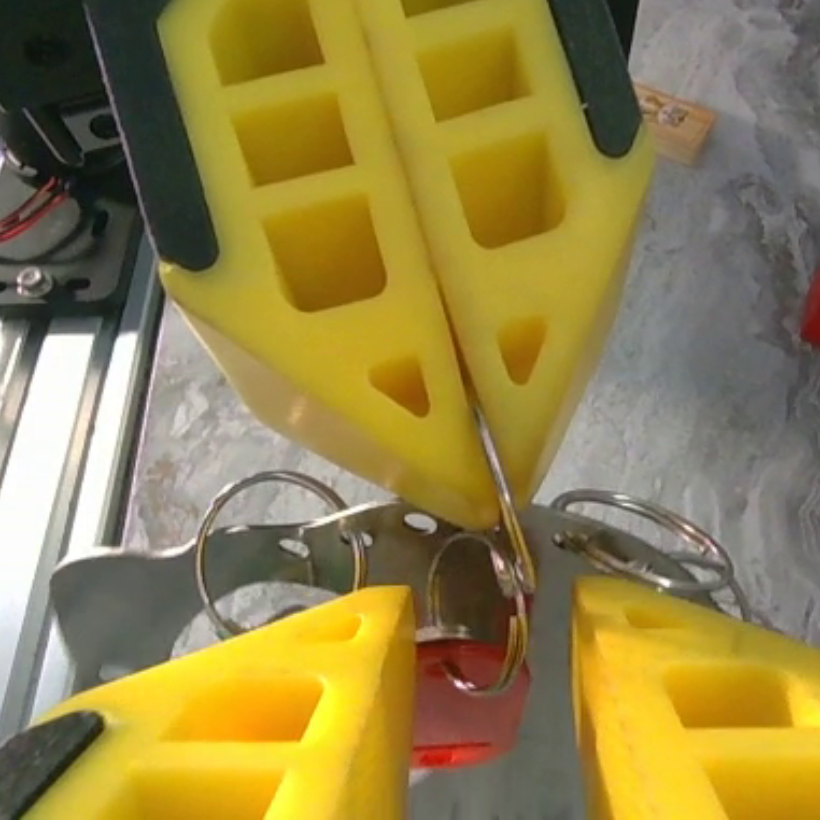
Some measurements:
**Is the small tan chip seen at x=672, y=121 at a distance of less than 68 cm from the tips of the gripper fingers? Write 1 for yes and 0 for no.**
1

